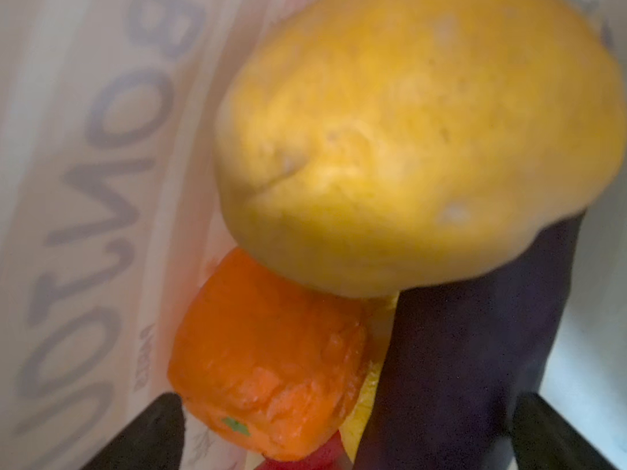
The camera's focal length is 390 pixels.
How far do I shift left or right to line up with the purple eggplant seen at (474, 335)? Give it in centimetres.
3.3 cm to the right.
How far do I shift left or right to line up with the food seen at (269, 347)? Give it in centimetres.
2.1 cm to the left.
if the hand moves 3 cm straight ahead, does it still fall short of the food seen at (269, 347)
No.
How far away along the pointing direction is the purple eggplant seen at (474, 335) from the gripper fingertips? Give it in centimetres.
1.0 cm.
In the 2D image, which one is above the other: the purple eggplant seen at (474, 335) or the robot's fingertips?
The purple eggplant seen at (474, 335).
